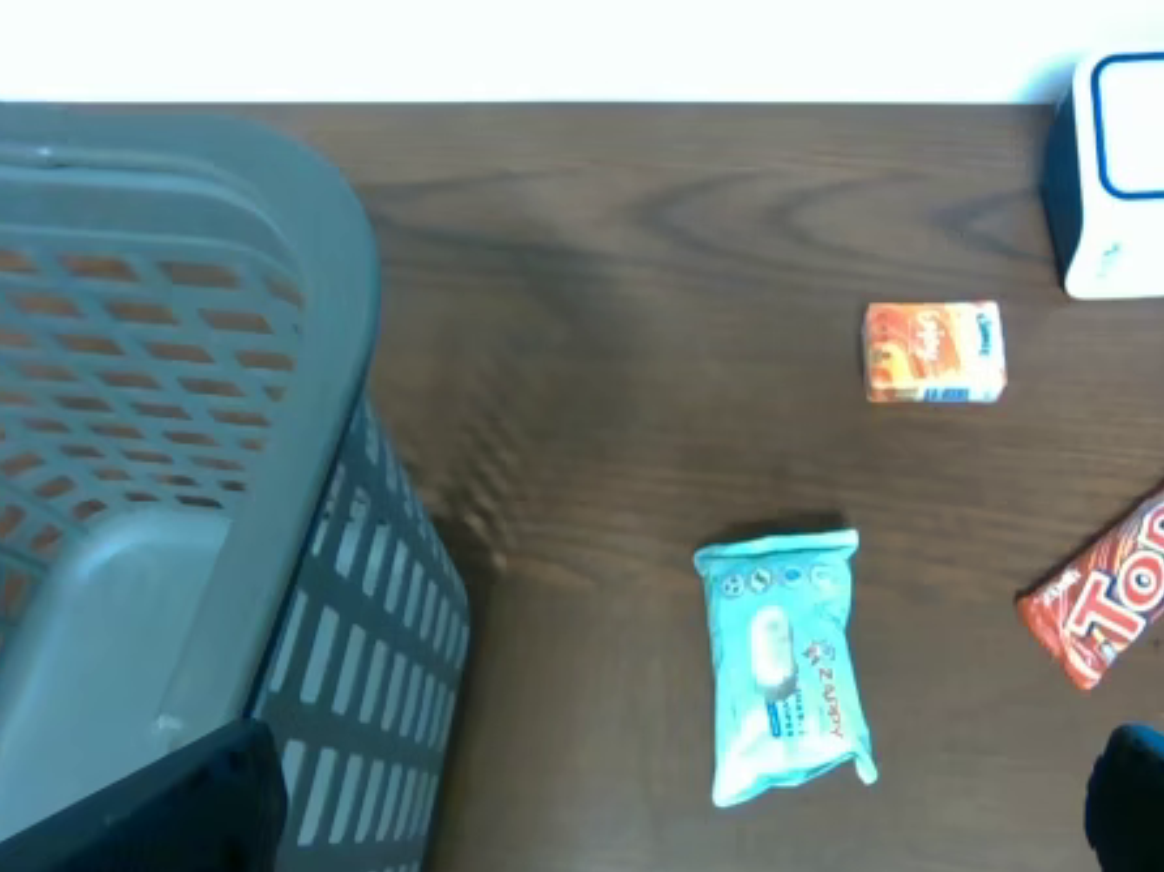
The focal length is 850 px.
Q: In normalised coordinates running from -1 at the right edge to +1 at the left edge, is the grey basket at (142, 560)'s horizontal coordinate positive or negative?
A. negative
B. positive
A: B
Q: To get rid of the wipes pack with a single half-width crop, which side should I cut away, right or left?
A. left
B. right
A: B
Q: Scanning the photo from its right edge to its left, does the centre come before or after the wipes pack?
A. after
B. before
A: A
